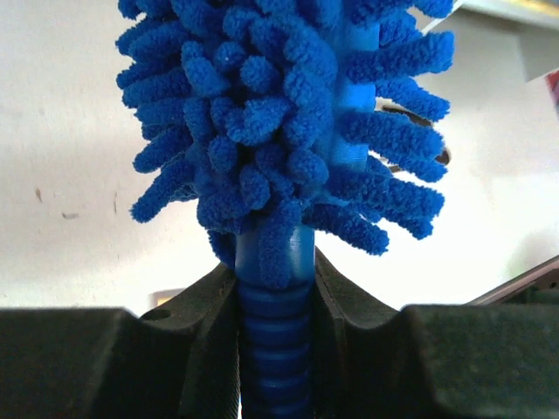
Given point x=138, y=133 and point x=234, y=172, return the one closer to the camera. That would be point x=234, y=172.
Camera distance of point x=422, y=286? Looks like 41.3 cm.
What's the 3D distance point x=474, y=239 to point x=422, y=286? Estimated: 11.7 cm.
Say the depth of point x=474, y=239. I'd say 46.3 cm.
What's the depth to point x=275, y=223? The camera is 8.8 cm from point x=275, y=223.
